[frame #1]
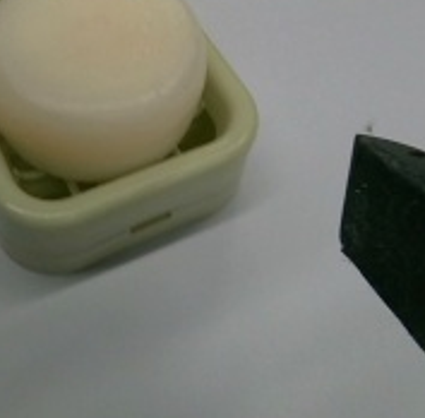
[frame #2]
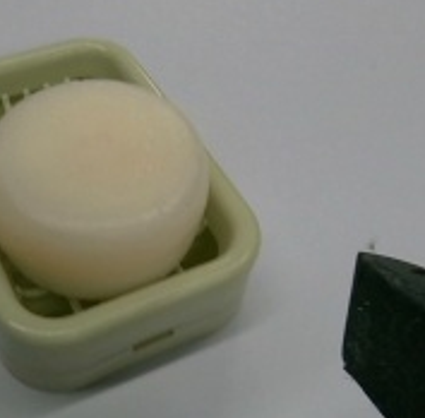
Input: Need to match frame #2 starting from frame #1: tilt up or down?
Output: up
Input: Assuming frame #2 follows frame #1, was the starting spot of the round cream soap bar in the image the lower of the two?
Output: no
